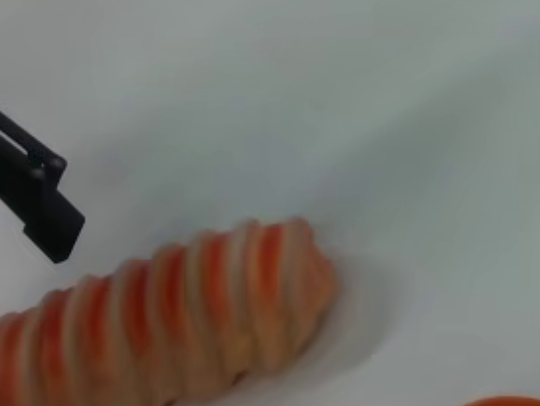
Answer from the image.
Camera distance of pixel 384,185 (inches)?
About 19.7in from the camera.
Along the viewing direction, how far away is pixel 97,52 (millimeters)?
Looks like 701mm.
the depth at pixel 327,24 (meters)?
Roughly 0.612m.
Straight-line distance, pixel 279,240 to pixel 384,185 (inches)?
It comes to 2.9in.
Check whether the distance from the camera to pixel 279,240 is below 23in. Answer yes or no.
yes
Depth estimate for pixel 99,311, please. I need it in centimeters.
44.8cm, roughly.
